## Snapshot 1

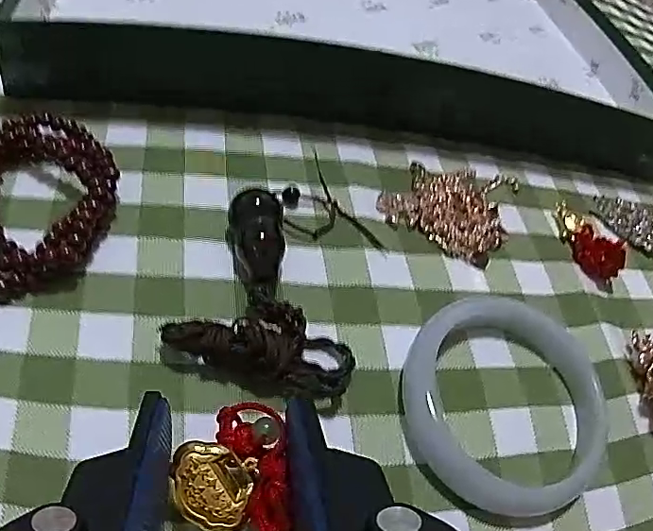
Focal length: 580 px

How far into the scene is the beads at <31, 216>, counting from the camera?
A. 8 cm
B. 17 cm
B

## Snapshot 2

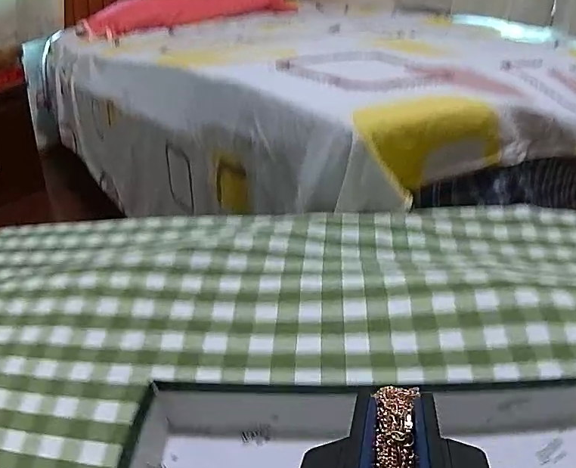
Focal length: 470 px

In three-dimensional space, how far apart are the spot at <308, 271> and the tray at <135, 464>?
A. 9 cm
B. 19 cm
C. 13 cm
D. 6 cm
B

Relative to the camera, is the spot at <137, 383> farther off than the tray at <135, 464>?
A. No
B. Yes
B

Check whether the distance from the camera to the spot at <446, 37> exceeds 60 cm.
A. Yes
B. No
A

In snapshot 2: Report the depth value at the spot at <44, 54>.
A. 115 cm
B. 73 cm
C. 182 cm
C

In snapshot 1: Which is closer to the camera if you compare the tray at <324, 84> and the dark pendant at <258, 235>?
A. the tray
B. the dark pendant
B

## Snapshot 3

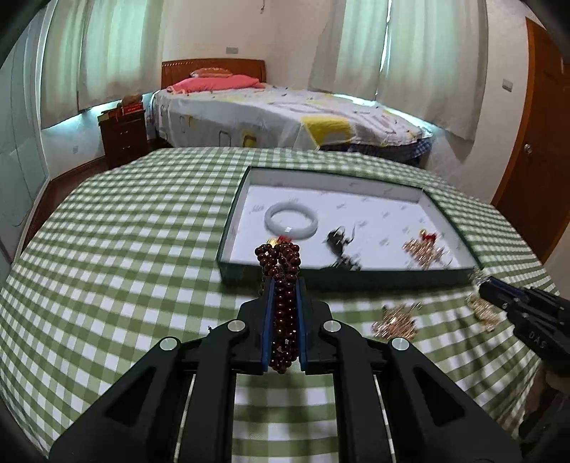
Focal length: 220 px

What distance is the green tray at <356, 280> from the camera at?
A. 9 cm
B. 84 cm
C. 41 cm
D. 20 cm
D

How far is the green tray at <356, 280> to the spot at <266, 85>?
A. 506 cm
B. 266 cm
B

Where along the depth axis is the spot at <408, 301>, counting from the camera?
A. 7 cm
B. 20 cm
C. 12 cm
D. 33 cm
B

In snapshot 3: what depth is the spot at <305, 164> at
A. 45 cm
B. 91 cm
A

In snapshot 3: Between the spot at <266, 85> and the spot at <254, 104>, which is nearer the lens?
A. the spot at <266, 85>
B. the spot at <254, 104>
B

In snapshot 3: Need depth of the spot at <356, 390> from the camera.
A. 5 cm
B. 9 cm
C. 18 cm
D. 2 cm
A

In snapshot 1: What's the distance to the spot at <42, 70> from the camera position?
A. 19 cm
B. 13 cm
A

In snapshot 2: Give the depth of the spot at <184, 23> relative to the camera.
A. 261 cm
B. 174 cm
B

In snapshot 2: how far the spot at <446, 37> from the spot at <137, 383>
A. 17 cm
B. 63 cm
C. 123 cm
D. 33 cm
C

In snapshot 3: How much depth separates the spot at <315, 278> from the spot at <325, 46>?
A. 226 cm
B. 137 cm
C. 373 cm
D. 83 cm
B

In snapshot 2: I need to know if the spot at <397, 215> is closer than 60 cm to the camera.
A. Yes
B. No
A

